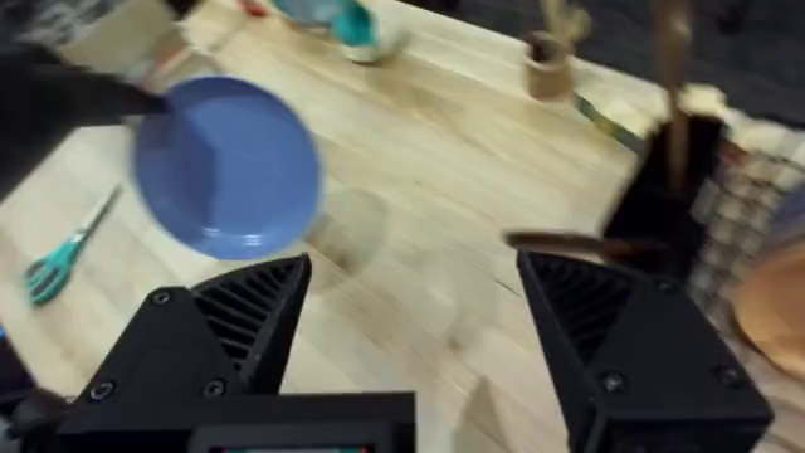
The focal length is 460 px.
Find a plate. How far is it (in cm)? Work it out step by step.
Location: (227, 164)
Endpoints: (169, 234), (286, 105)
Size in the image = sqrt((286 - 169)^2 + (234 - 105)^2) = 174 px
Actual size ≈ 16.8 cm
Distance from the camera = focal length * actual size / size in the image = 460 * 16.8 / 174 = 44.4 cm
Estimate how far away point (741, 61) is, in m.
1.42
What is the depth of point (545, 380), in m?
0.46
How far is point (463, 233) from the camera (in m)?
0.55
